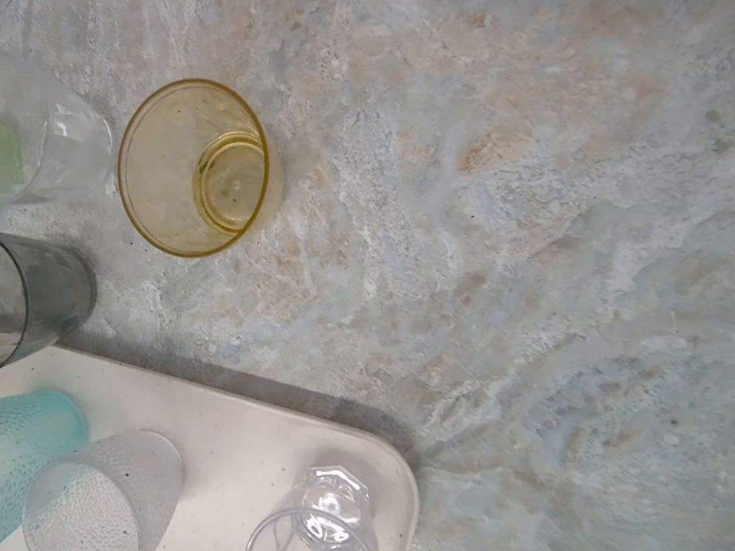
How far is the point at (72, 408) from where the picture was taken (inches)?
12.3 in
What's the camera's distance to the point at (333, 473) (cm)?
30.4 cm
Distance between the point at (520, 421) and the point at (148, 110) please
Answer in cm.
24.3 cm
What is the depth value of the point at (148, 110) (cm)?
23.0 cm
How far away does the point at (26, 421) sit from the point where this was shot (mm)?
263 mm
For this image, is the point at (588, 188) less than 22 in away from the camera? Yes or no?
yes
